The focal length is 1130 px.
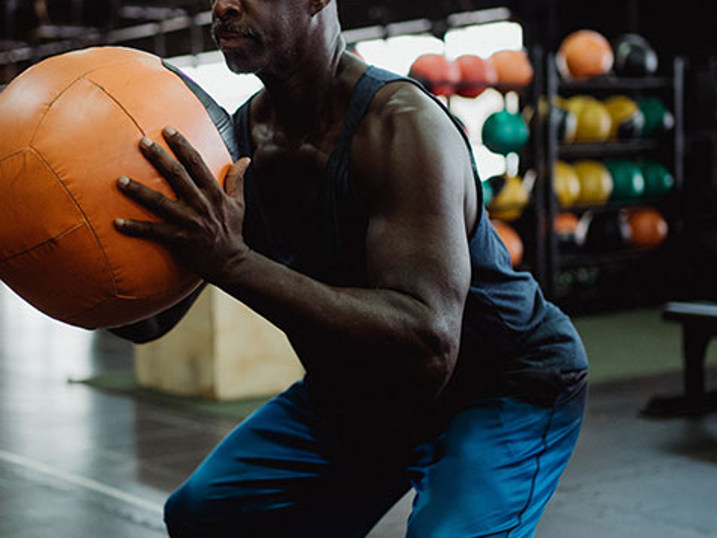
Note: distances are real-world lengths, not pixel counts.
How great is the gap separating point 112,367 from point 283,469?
4555mm

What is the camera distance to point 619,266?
852 centimetres

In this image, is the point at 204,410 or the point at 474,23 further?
the point at 474,23

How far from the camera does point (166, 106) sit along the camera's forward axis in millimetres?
1439

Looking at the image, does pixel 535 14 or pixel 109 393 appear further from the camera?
pixel 535 14

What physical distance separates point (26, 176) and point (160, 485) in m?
2.47

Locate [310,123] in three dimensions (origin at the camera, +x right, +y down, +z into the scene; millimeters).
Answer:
(-69, -208, 1611)

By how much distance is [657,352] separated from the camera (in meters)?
6.61

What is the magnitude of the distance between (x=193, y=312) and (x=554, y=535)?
2.26 meters

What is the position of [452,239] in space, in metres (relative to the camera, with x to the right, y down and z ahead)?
(0.11, -0.04, 1.38)

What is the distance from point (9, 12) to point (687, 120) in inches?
404

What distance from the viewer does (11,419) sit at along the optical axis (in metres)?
4.76

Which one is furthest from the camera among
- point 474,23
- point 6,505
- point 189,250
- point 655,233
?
point 474,23

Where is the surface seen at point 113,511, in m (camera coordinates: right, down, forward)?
(-0.75, 0.74, 3.45)

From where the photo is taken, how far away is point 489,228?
161cm

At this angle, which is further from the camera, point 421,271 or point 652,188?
point 652,188

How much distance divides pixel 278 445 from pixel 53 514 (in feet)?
6.38

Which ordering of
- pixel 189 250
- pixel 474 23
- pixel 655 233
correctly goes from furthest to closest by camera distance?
pixel 474 23 → pixel 655 233 → pixel 189 250

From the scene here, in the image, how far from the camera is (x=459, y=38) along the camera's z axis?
12.0m

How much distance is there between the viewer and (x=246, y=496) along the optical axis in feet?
5.52

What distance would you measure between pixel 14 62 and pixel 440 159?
18.2m

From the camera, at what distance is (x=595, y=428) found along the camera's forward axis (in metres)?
4.62

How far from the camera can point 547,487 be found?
5.29ft
